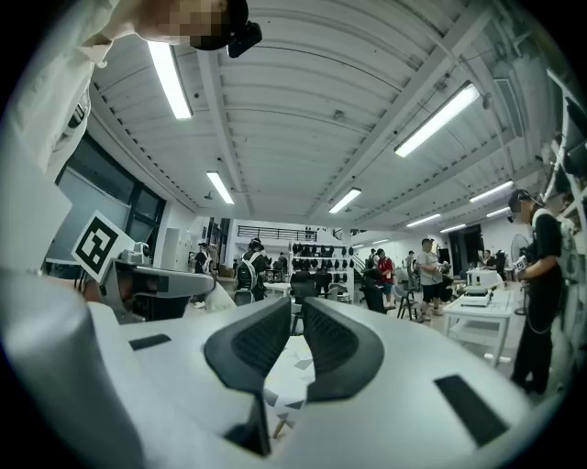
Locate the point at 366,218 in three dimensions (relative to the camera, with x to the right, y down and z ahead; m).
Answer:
(2.237, -0.420, 4.322)

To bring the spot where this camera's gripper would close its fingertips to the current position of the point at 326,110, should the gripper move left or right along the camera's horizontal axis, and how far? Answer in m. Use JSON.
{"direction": "right", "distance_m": 0.334}

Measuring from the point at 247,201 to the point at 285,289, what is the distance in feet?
7.952

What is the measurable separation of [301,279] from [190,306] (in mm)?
2888

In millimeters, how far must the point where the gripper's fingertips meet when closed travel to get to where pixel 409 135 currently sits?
1949

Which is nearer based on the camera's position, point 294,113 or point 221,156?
point 294,113

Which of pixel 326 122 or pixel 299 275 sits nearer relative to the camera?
pixel 326 122

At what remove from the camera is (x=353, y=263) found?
418.2cm

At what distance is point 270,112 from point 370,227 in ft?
14.886

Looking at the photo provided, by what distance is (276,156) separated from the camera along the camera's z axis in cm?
209.9

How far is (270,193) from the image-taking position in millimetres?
3344

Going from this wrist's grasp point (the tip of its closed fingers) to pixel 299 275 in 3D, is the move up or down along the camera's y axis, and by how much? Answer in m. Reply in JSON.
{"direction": "down", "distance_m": 0.870}

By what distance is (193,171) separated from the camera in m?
2.342

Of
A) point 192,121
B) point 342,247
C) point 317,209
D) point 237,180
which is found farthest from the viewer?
point 342,247

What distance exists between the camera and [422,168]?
77.08 inches

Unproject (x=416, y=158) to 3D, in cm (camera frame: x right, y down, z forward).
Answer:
(200.6, -124.8, 176.7)

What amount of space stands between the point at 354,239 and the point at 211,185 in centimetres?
533.9

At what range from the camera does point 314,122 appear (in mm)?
1475

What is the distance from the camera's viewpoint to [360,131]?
5.020 ft

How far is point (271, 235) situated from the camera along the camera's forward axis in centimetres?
597.2

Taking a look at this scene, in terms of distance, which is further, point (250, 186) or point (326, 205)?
point (326, 205)

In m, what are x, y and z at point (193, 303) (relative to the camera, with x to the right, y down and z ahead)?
(-2.765, 1.916, 2.888)

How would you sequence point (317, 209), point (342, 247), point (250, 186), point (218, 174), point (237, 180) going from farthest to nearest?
point (342, 247) → point (317, 209) → point (250, 186) → point (237, 180) → point (218, 174)

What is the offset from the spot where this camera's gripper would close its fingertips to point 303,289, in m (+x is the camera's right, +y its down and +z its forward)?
(0.087, 1.082, 2.436)

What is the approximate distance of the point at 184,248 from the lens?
2.984 metres

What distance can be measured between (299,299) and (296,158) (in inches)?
93.04

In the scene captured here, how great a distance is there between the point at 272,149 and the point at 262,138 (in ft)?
0.833
